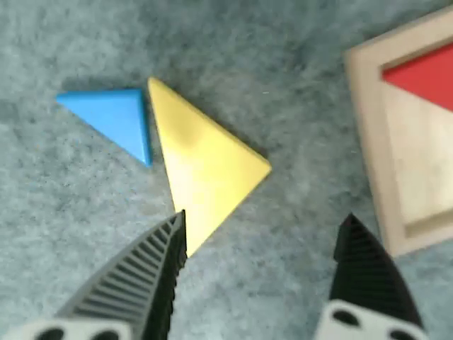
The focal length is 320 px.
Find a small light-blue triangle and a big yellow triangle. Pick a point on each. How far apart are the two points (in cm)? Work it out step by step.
Small light-blue triangle: pixel (112, 117), depth ~ 13.8 cm
Big yellow triangle: pixel (202, 170), depth ~ 15.0 cm
Difference across the image ~ 4.4 cm
Depth difference = 15.0 - 13.8 = 1.2 cm
Total distance = sqrt(difference across the image**2 + depth difference**2) = sqrt(4.4**2 + 1.2**2) = 4.6 cm
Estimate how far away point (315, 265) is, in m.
0.19
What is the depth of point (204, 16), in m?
0.12
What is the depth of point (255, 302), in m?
0.20
